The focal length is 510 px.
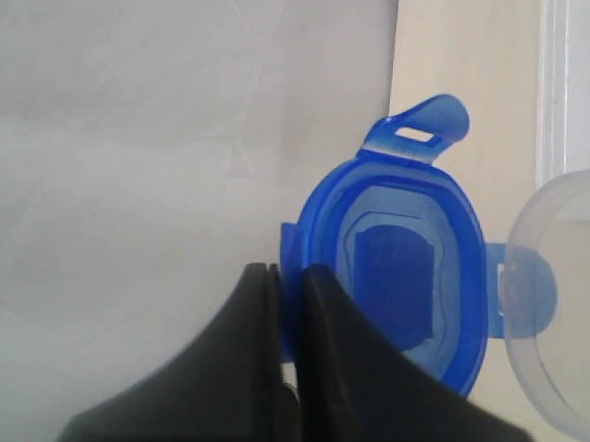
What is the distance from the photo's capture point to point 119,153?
0.530m

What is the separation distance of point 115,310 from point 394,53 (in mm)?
444

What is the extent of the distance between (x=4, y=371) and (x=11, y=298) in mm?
67

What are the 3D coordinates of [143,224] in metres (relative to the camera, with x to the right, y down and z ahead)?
(-0.158, 0.003, 0.536)

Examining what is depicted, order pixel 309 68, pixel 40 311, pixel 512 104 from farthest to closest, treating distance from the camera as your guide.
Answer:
pixel 309 68
pixel 40 311
pixel 512 104

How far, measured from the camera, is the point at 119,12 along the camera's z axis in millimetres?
534

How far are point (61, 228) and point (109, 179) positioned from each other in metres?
0.066

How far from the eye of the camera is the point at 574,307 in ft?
1.140

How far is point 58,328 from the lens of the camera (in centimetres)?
50.8

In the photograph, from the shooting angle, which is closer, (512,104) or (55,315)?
(512,104)

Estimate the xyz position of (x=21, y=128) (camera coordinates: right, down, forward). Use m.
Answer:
(-0.270, -0.091, 0.503)

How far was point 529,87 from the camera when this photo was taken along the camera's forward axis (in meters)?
0.405

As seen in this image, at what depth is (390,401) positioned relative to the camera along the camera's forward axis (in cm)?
6.7

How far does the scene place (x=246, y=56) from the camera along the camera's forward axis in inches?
22.70

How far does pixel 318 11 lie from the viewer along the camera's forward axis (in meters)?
0.608

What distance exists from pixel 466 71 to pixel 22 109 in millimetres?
436
